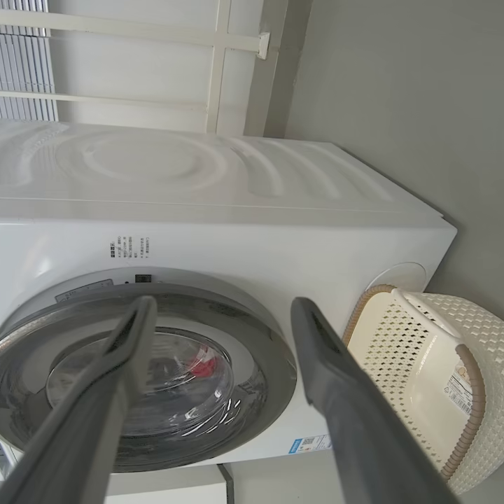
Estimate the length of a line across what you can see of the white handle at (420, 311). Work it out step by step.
Actual size ~ 8.9 cm
Endpoints: (394, 288), (449, 336)
Apparent size = sqrt((449 - 394)**2 + (336 - 288)**2) = 73 px
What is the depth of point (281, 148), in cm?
72.5
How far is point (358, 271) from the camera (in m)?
0.495
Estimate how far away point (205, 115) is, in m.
1.165
